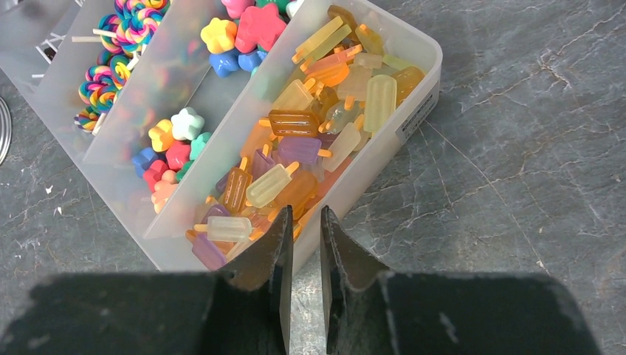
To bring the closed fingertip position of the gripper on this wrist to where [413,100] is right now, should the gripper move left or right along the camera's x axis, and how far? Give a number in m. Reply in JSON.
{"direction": "right", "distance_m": 0.050}

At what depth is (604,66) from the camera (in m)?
0.154

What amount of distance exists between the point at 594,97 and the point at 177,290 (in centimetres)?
20.2

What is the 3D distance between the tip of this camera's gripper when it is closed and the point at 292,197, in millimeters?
32

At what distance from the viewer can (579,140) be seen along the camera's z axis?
0.156 metres

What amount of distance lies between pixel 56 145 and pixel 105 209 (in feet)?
0.297

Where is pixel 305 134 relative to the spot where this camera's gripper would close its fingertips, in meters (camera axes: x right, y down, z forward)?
(-0.002, -0.041, 0.030)

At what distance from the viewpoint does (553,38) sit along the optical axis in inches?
6.37

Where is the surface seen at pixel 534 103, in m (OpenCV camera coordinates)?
(0.115, -0.039, 0.163)

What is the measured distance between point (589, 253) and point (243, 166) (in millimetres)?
184

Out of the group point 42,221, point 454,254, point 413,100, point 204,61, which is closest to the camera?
point 413,100

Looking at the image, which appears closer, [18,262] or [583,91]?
[583,91]

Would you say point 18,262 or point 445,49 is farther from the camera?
point 18,262

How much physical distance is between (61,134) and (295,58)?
0.578 ft

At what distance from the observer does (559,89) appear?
160mm

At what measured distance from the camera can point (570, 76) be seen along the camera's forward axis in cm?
15.8

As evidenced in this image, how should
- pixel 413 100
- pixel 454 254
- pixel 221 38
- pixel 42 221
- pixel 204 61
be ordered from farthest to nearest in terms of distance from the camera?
pixel 42 221 > pixel 204 61 > pixel 221 38 > pixel 454 254 > pixel 413 100

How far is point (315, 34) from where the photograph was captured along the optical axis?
172 mm

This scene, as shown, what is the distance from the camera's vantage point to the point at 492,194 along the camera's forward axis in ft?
0.551

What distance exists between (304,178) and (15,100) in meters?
0.341

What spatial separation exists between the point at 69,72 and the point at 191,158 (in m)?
0.118

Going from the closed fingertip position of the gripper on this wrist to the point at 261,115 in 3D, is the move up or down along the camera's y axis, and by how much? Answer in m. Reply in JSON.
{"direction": "up", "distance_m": 0.053}

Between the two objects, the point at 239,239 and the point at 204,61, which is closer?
the point at 239,239

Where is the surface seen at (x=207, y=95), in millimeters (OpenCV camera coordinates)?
(-76, -60, 231)

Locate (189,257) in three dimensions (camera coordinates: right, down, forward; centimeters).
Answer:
(-7.5, 4.8, 19.5)

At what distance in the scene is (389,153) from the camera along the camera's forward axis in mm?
176

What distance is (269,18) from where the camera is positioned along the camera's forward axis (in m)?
0.186
